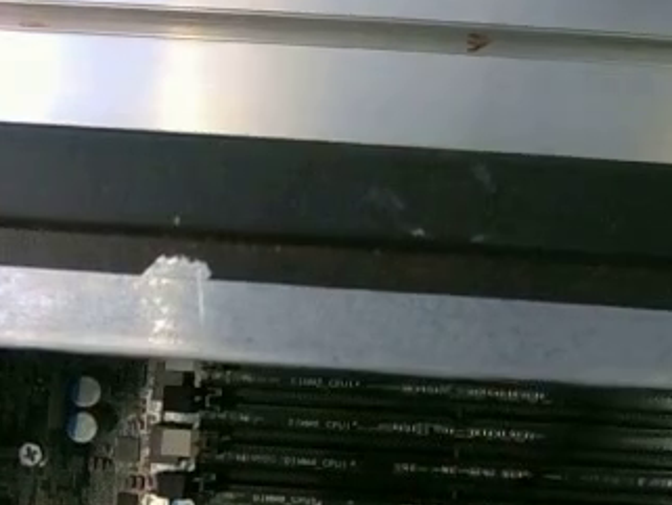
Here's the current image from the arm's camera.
(1) Camera distance of the point at (413, 436) (cm)?
Solution: 21.2 cm
(2) The point at (7, 378) and the point at (145, 315): which of them is farther from the lens?
Solution: The point at (7, 378)
(3) What's the length of the vector from the point at (365, 491) to the point at (7, 378) (cm)?
Solution: 9.8 cm
(4) Need to know if the point at (365, 491) is further from the camera than the point at (549, 300). Write 1 for yes and 0 for no.
Solution: 1
(5) Which sits in front relative to the camera, the point at (444, 493) or the point at (541, 332)?
Solution: The point at (541, 332)
(6) What's the spatial distance between the point at (444, 493) and the point at (549, 300) (cm)?
Solution: 15.4 cm
